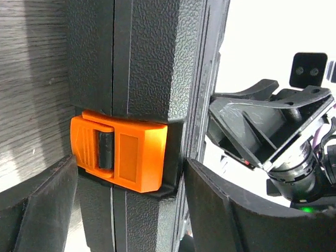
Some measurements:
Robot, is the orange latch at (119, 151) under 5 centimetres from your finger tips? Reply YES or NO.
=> YES
